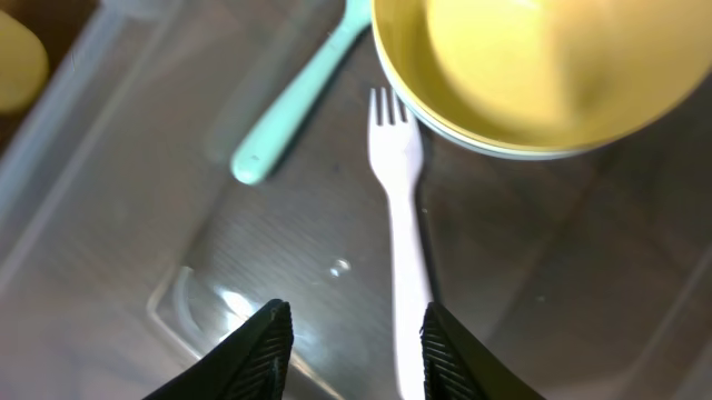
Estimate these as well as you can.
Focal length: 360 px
Operator: If an outpainting tool extended the scene outward past the white fork @ (394,138), away from the pale green utensil @ (258,153), which border would grow, right or left?
Robot: right
Operator: Which way, right or left, should the view swing so the shot moves off the white fork @ (394,138) and onto the pale green utensil @ (258,153)?
Robot: left
